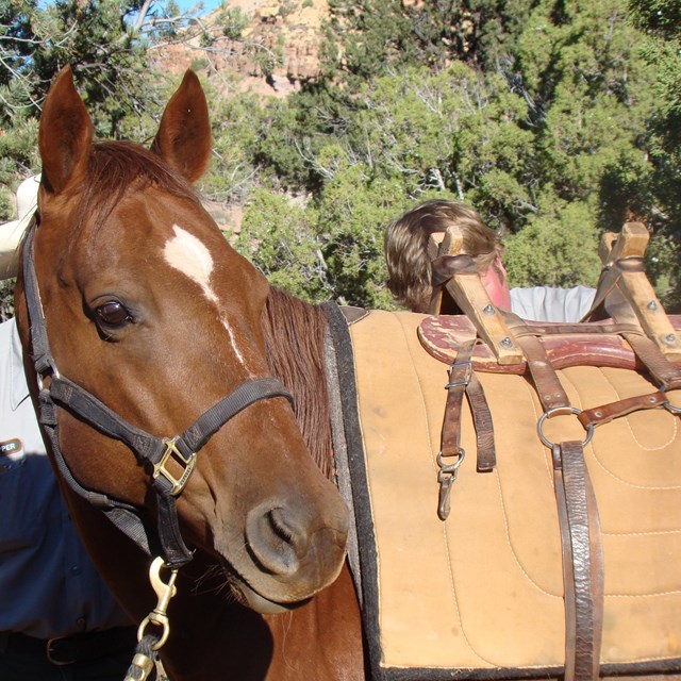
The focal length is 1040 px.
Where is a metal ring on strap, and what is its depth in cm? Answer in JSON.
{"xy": [561, 411], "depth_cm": 137.0}
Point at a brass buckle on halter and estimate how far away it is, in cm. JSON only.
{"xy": [179, 462], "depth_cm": 122.2}
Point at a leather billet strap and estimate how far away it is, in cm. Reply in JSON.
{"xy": [574, 524], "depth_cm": 131.6}
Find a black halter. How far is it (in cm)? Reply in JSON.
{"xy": [129, 433], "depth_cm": 123.9}
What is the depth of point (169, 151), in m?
1.471
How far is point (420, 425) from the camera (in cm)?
137.6
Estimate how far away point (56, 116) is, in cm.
130.9
